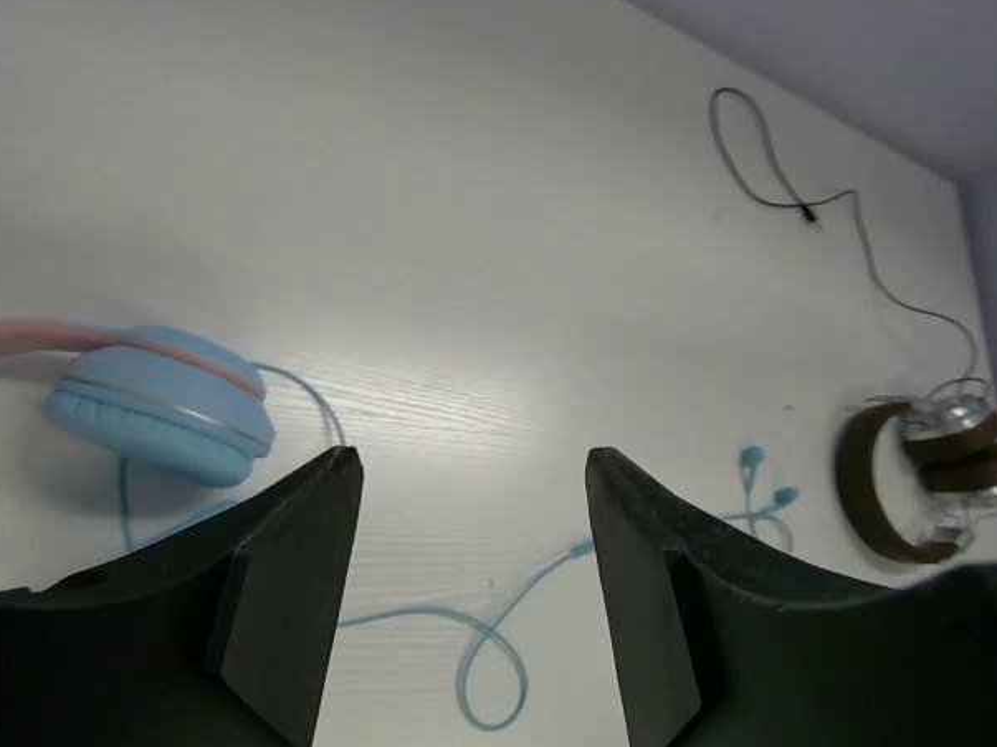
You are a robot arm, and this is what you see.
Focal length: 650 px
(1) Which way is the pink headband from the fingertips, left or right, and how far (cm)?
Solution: 19.5 centimeters to the left.
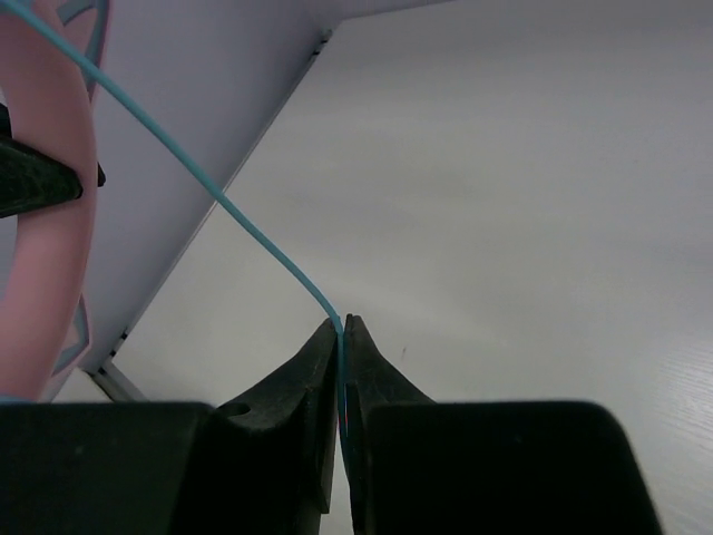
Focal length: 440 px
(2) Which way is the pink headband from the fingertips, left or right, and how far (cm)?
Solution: 11.3 centimeters to the left.
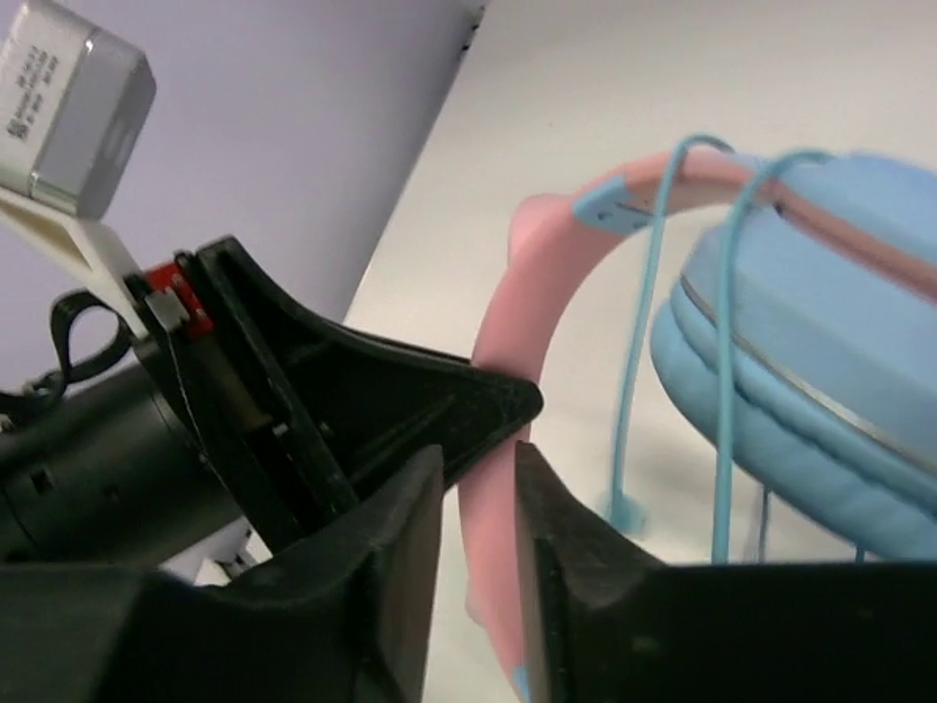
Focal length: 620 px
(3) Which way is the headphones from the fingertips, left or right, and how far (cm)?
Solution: 6.4 centimeters to the right.
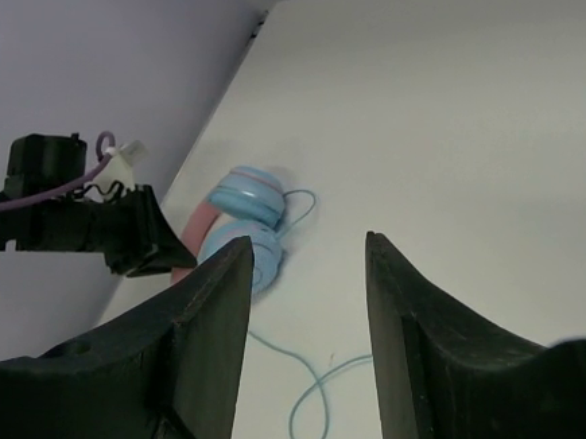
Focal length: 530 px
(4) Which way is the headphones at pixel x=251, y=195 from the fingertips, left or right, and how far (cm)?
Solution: 7.7 centimeters to the left.
